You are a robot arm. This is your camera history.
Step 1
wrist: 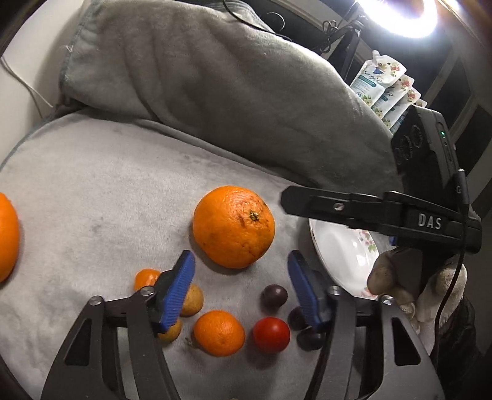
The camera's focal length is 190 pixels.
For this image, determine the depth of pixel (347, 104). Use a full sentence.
The camera is separated from pixel (347, 104) by 22.1 centimetres.

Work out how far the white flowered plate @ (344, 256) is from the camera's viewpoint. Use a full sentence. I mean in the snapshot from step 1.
Seen from the camera, the white flowered plate @ (344, 256) lies at a depth of 25.3 centimetres.

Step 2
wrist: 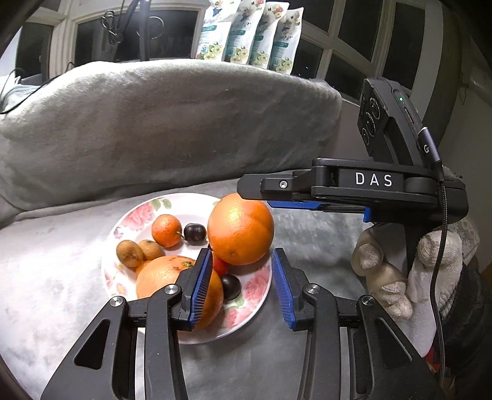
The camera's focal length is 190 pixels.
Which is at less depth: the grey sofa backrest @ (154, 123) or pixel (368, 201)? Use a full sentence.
The nearer to the camera, of the grey sofa backrest @ (154, 123) and pixel (368, 201), is pixel (368, 201).

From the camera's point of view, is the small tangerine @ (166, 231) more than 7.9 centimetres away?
Yes

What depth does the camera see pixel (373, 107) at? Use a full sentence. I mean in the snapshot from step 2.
In camera coordinates, pixel (373, 107) has a depth of 10.6 centimetres.

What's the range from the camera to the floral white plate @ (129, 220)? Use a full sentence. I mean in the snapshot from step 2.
The distance from the camera to the floral white plate @ (129, 220) is 19.4 centimetres.

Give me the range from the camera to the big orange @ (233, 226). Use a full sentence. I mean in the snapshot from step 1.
The camera sees the big orange @ (233, 226) at a depth of 13.8 centimetres.

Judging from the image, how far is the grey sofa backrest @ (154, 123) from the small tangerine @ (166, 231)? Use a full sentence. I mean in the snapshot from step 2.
The actual distance between the grey sofa backrest @ (154, 123) and the small tangerine @ (166, 231) is close to 13.8 centimetres.

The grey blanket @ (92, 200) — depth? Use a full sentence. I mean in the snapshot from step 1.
The grey blanket @ (92, 200) sits 13.7 centimetres from the camera.

